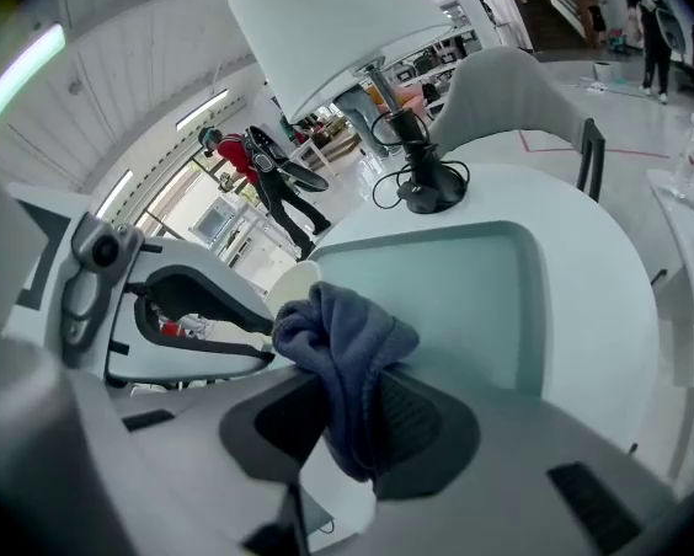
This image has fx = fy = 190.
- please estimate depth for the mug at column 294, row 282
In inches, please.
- roughly 6.2 inches
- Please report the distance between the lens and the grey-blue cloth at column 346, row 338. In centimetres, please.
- roughly 9.6 centimetres
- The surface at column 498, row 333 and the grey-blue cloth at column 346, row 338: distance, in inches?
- roughly 4.9 inches
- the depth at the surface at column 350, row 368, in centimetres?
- roughly 8.7 centimetres
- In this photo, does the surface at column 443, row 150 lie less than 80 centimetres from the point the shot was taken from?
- yes
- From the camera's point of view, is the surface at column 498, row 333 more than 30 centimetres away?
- no
